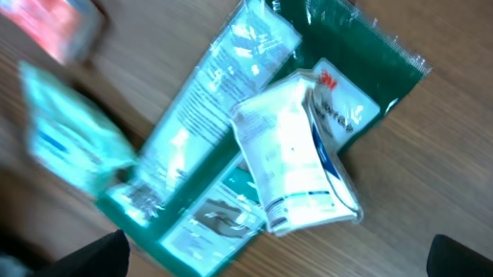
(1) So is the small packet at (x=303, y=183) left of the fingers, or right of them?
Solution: right
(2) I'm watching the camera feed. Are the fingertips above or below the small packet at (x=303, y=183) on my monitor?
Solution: Below.
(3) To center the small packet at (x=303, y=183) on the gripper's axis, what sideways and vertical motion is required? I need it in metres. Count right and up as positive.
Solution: [0.019, -0.062]
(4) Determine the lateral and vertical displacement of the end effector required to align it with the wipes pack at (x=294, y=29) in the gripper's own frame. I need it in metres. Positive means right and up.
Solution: [0.011, 0.046]
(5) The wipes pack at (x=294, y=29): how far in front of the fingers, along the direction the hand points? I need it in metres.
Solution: 0.177
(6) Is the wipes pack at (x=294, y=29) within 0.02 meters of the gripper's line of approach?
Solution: Nope.
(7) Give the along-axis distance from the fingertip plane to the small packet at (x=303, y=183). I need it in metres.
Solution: 0.131
